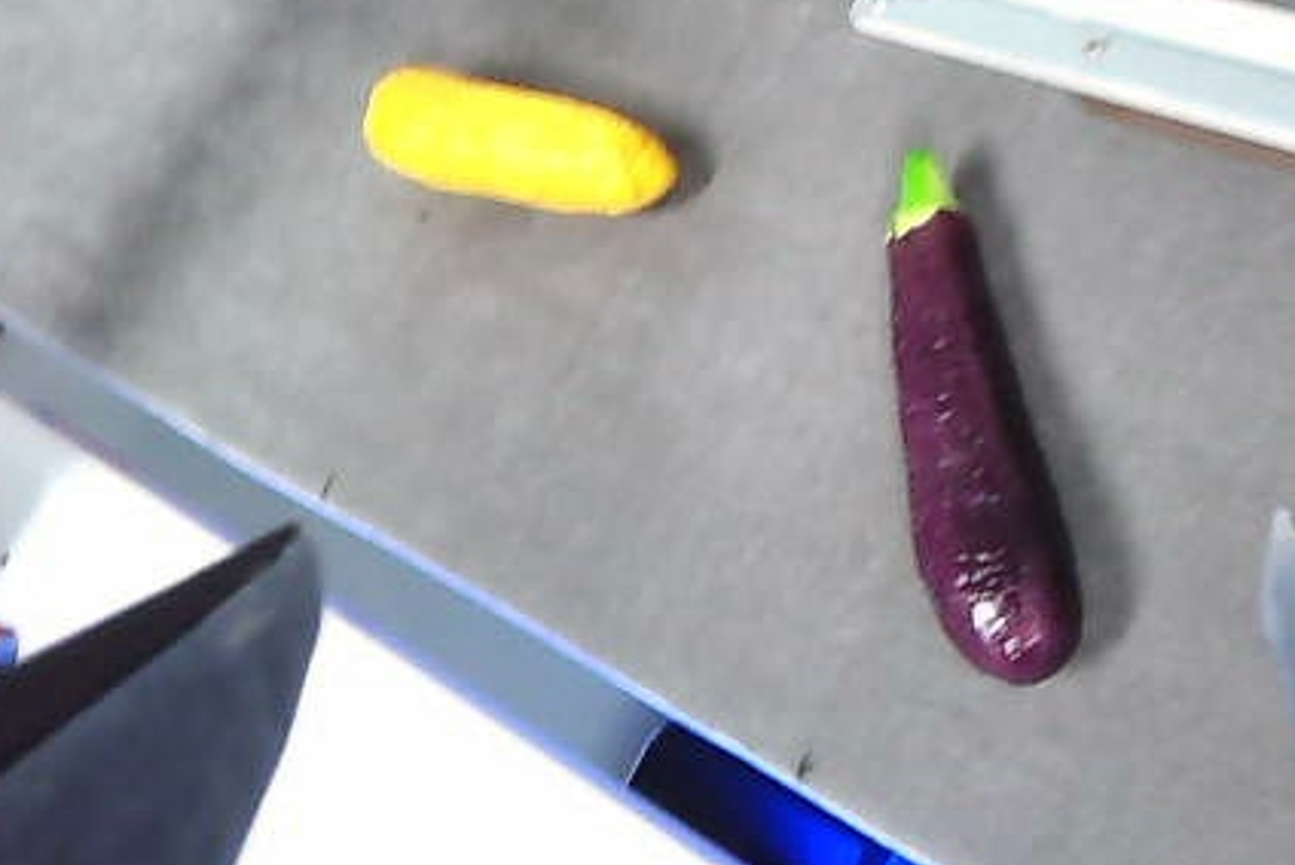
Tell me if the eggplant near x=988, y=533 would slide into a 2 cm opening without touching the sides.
No
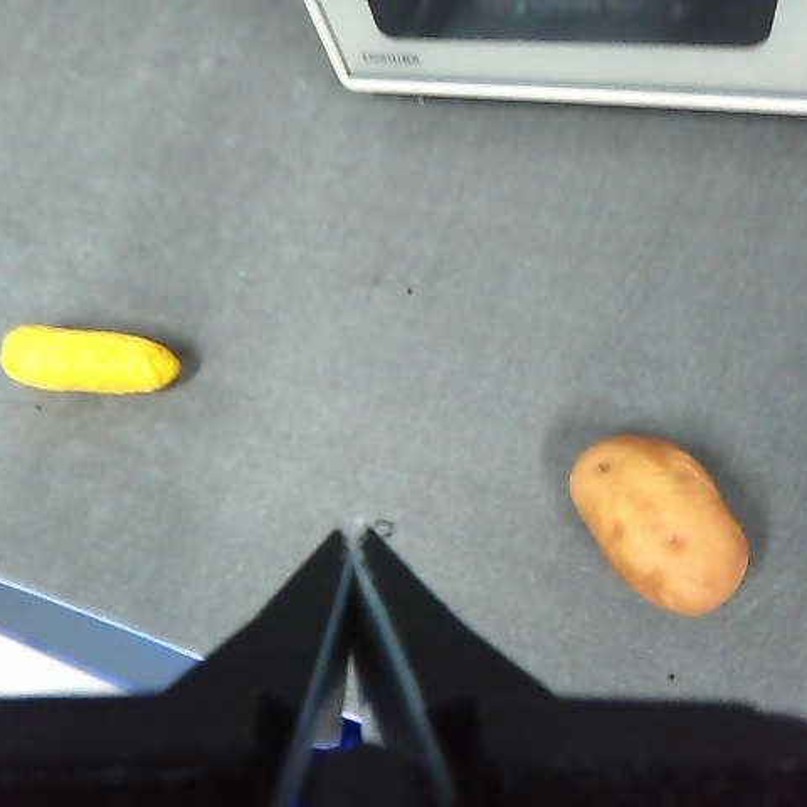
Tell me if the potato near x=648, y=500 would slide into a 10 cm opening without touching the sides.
Yes
